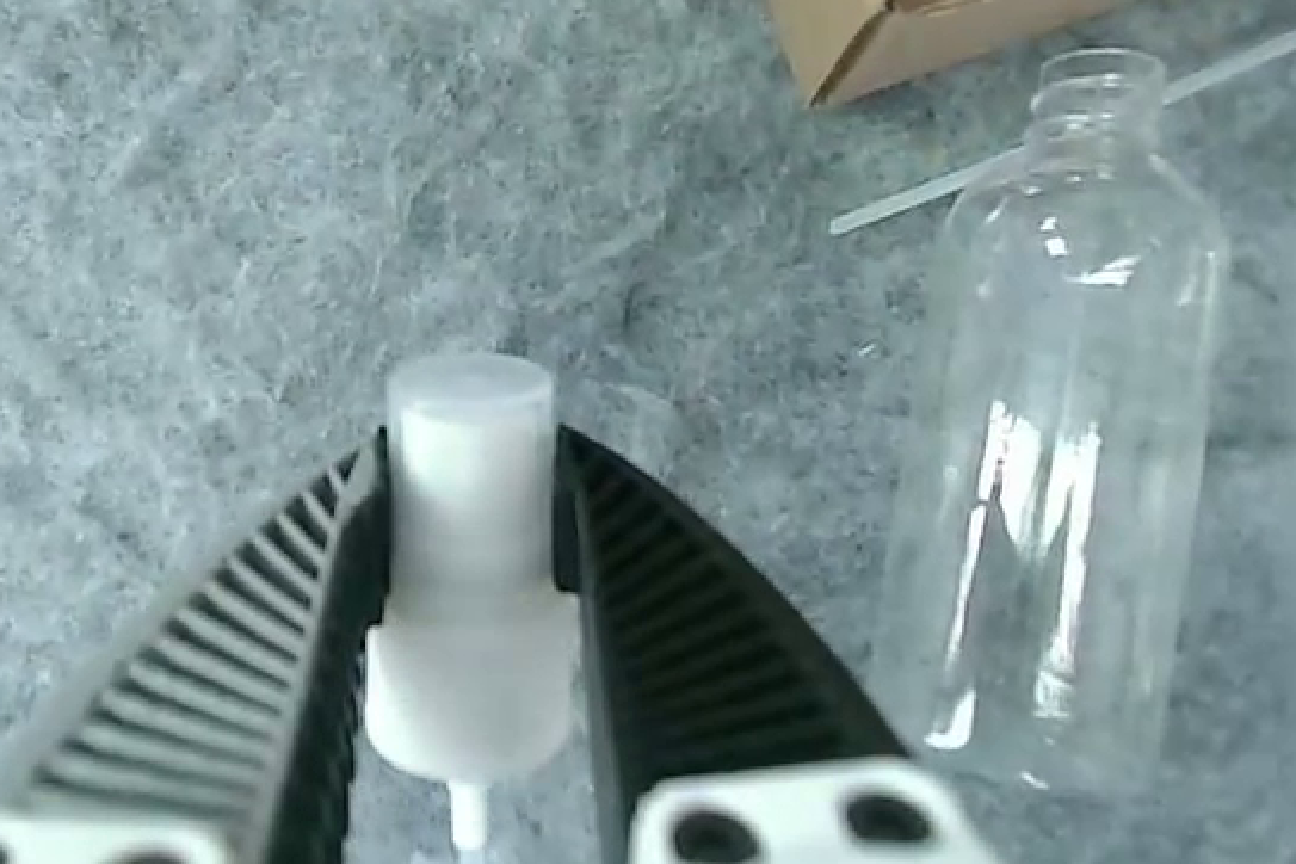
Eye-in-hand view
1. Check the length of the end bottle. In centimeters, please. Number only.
13
